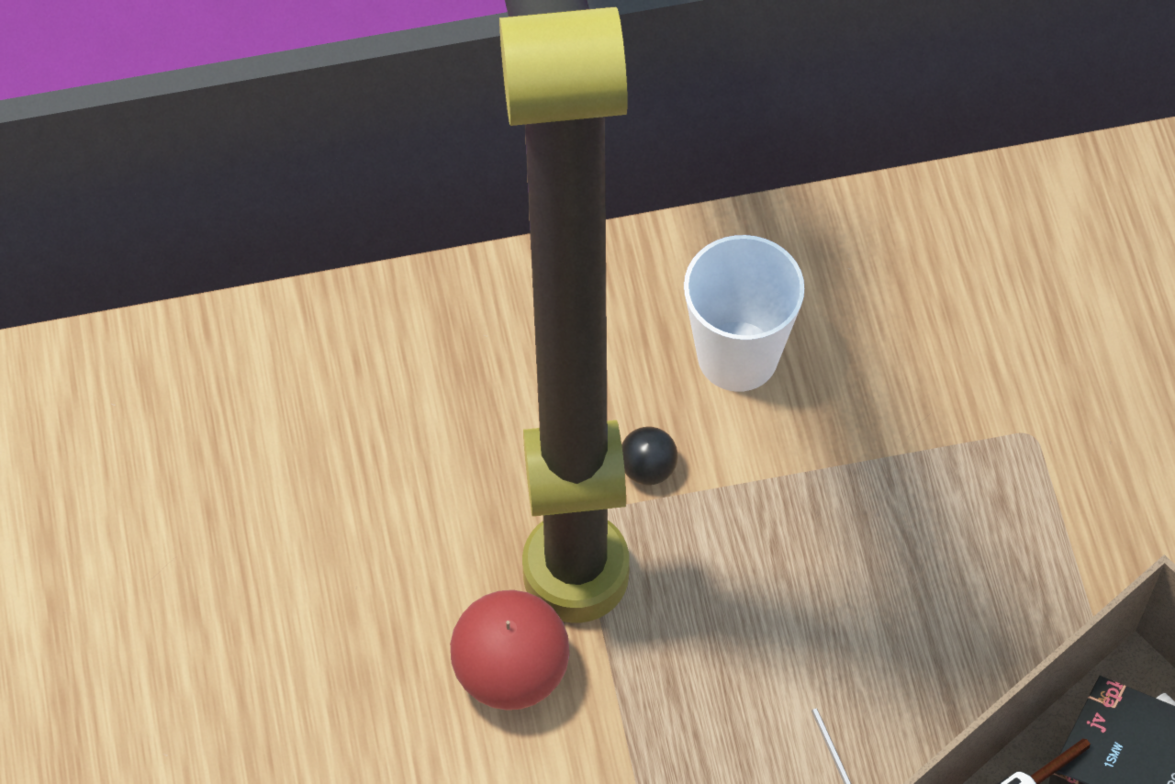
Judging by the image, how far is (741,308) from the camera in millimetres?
2124

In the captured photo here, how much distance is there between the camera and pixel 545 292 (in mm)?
1679

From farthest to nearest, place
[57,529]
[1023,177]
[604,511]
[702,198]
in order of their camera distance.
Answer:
[702,198] → [1023,177] → [57,529] → [604,511]

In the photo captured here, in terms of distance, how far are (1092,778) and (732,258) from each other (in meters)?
0.461

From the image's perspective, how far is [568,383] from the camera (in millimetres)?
1757

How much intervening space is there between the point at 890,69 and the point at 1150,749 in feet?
2.098

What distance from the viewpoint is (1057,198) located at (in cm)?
219.2

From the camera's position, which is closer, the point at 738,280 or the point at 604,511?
the point at 604,511

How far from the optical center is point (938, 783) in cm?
190.4

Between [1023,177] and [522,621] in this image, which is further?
[1023,177]

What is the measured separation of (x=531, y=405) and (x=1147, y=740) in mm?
516

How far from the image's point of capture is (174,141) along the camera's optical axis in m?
2.157

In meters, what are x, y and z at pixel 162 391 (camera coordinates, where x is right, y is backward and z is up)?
(-0.316, -2.116, 0.000)

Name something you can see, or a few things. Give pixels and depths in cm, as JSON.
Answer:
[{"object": "cup", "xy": [742, 304], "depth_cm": 211.9}]

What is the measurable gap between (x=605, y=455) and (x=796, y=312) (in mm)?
236

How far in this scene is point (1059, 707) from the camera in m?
1.993

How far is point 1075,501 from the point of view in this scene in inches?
81.55

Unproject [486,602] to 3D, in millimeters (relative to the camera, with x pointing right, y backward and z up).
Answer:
(-70, -1961, -145)
